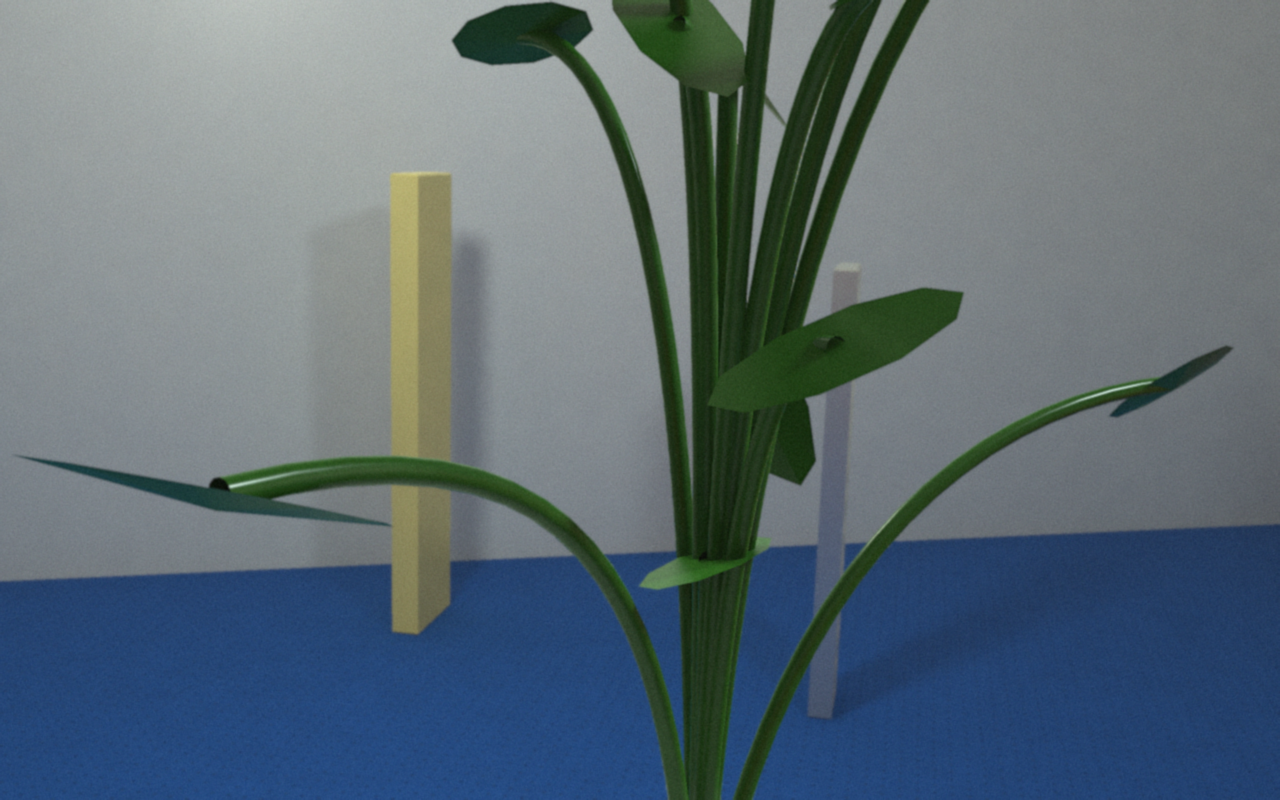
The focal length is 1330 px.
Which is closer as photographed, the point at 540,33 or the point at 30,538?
the point at 540,33

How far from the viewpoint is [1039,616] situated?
3053 millimetres

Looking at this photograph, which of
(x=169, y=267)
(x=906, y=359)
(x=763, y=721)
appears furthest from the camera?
(x=906, y=359)

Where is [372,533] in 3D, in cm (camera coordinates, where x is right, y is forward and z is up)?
(-65.4, 326.1, -32.6)

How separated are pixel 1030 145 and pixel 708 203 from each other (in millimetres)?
3453

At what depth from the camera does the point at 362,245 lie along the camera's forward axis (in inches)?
123.03

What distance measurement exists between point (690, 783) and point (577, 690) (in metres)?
2.346

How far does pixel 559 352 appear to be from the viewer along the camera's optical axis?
3287 mm

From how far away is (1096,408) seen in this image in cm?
368.1

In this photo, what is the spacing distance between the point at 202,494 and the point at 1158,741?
2.548m

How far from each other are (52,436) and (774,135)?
6.069ft

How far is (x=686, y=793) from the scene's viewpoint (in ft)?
0.852

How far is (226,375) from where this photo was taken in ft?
10.194

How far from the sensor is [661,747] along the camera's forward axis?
25.4cm

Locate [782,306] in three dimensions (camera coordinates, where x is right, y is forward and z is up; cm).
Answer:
(2.6, 24.5, 1.7)

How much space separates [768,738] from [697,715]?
0.020 meters

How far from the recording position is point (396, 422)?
274.0 centimetres

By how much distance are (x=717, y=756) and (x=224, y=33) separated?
117.93 inches

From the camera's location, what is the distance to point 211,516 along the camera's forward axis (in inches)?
124.42

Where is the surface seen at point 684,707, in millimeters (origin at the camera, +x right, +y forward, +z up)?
(9, 268, -62)

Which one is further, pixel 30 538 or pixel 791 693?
pixel 30 538

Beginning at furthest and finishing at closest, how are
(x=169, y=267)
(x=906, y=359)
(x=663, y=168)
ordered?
(x=906, y=359), (x=663, y=168), (x=169, y=267)

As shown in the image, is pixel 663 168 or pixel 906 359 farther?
pixel 906 359
